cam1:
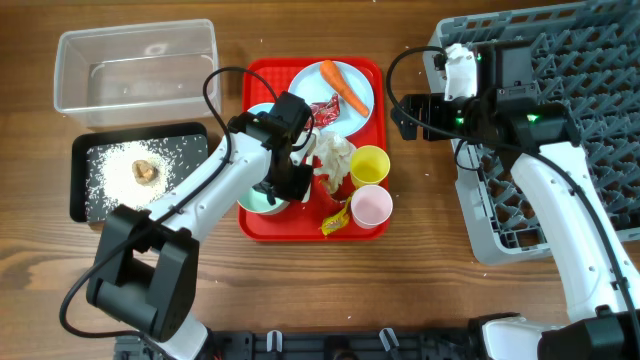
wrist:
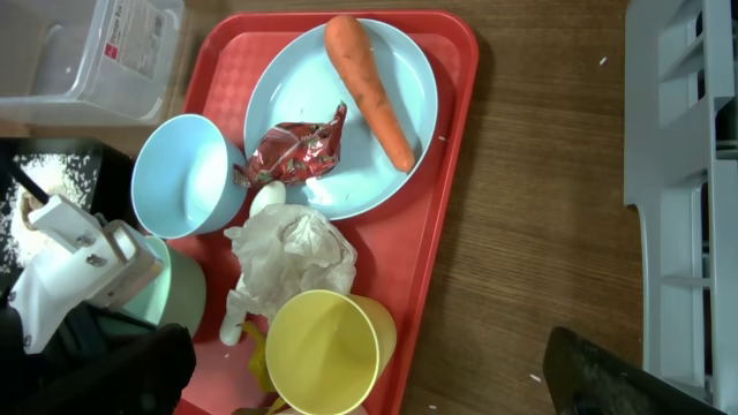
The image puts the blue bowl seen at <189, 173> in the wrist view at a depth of 39.0 cm.
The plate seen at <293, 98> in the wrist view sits 36.5 cm from the camera.
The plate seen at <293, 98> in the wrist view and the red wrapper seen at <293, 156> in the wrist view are 7.7 cm apart.
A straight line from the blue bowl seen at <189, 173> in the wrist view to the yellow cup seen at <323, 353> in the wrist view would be 23.7 cm long.
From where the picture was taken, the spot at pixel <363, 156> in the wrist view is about 32.9 cm away.
